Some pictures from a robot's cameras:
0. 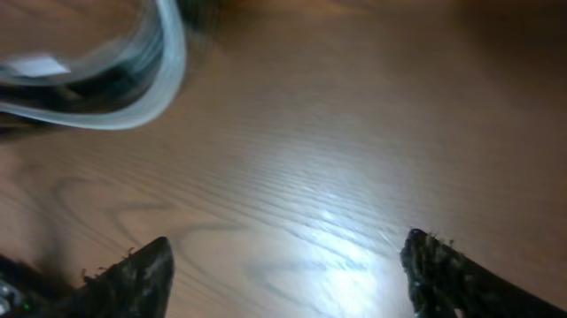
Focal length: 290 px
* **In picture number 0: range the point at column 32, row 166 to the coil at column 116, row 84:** 0.220m
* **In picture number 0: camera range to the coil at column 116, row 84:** 0.289m
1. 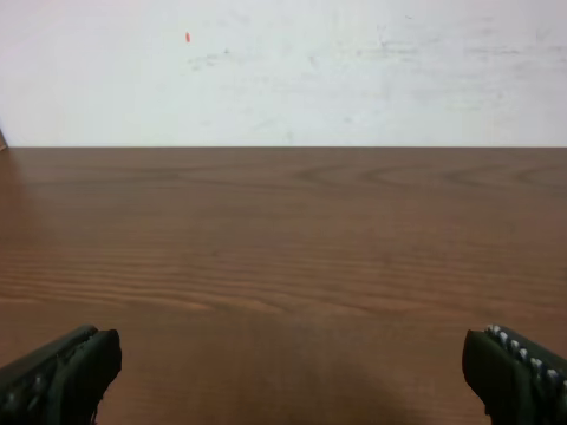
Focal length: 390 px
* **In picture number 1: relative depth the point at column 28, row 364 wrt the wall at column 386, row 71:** -0.472m
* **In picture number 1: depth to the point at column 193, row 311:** 0.329m
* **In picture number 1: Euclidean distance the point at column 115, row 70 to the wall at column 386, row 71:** 0.405m
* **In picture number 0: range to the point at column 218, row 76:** 0.239m
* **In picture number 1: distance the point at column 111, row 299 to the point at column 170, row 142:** 0.353m
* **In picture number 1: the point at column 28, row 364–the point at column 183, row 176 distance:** 0.489m
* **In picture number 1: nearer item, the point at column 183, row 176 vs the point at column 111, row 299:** the point at column 111, row 299
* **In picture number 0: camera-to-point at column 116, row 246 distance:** 0.352m
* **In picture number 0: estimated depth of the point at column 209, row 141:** 0.258m
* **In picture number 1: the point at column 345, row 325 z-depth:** 0.307m
